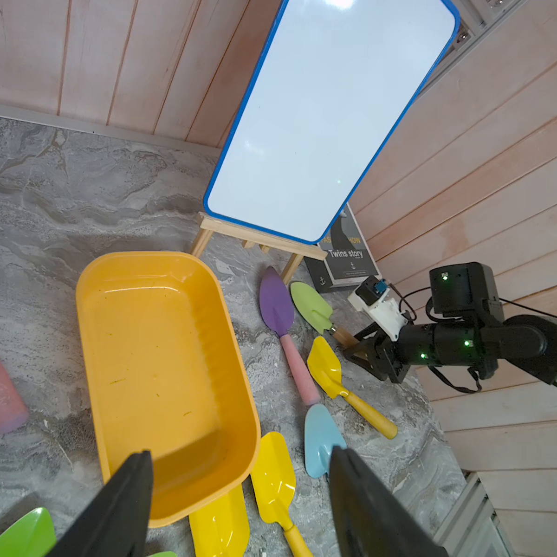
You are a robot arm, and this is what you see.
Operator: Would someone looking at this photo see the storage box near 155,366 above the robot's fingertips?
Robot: Yes.
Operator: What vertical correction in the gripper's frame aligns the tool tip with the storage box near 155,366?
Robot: Down 6.2 inches.
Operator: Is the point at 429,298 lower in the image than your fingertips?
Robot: No.
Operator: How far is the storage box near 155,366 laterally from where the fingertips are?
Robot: Left 4.0 inches.
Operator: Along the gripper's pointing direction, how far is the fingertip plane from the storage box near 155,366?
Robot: 8.8 inches.
